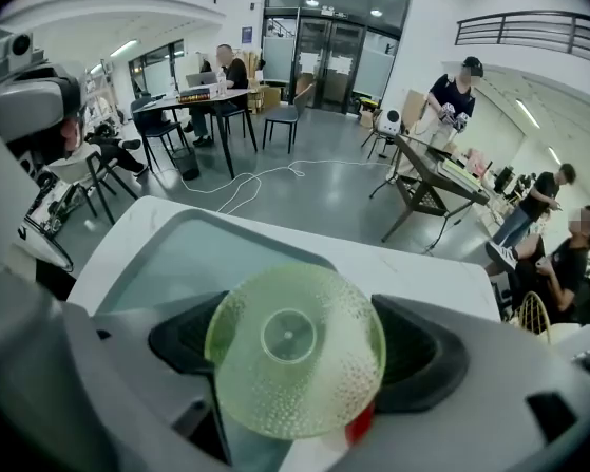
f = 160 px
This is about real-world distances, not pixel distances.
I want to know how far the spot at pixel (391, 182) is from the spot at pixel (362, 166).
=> 435 millimetres
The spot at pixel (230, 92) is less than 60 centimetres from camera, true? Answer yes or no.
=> no
